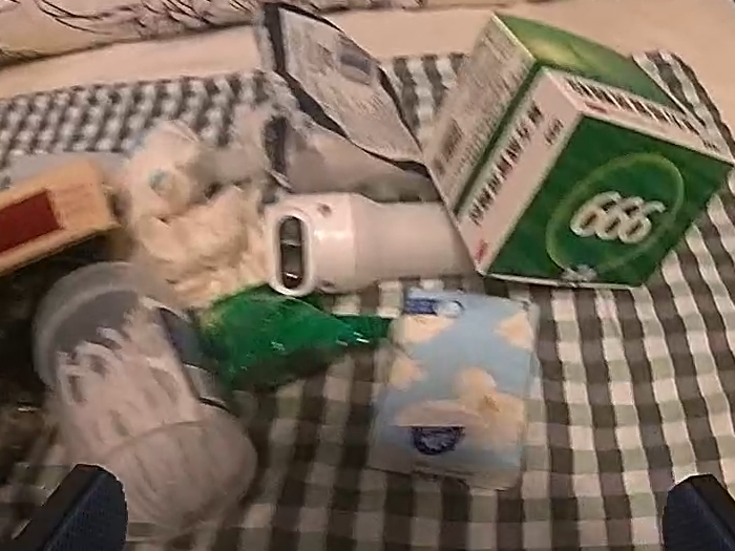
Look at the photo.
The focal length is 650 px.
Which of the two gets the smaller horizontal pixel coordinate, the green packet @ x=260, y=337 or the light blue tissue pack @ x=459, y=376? the green packet
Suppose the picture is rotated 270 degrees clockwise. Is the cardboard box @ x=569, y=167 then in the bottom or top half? top
